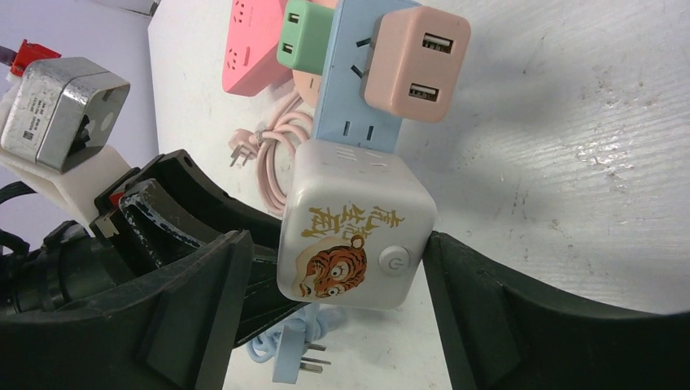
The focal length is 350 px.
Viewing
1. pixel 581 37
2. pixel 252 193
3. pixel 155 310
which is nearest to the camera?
pixel 155 310

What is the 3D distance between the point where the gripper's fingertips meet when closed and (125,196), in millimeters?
95

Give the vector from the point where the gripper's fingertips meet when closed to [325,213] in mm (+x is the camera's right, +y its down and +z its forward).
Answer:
(-3, -11, -21)

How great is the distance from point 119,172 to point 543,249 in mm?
230

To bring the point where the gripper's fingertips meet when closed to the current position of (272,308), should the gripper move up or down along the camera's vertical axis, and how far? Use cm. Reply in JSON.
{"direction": "down", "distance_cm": 4.6}

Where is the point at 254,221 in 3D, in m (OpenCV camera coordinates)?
(-0.055, 0.017, 0.221)

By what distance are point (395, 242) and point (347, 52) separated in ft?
0.312

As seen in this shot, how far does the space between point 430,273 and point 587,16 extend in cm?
14.3

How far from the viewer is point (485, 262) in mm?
103

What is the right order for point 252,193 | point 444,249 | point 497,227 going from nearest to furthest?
point 444,249 < point 497,227 < point 252,193

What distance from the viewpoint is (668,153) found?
146mm

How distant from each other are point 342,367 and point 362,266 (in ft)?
0.687

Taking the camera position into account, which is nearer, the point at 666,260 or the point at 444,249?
the point at 444,249

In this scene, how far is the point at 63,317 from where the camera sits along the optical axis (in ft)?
0.187

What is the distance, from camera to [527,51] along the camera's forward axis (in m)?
0.186

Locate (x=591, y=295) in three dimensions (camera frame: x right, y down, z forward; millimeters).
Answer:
(120, 49, 168)

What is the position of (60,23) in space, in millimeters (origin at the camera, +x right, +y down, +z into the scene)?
(-543, -329, 672)

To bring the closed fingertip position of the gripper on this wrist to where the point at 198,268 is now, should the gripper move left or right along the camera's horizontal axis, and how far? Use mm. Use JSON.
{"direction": "left", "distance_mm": 37}

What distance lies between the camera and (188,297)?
0.091 meters

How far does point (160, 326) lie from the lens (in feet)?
0.253

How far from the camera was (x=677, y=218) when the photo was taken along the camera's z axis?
0.144m

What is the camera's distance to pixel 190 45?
1.865 feet

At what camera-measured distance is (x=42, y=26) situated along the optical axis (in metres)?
0.653

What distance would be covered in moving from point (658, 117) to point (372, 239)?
0.133m

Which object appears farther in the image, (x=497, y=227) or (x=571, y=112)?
(x=497, y=227)

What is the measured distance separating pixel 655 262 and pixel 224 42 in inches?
19.41

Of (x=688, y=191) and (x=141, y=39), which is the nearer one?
(x=688, y=191)
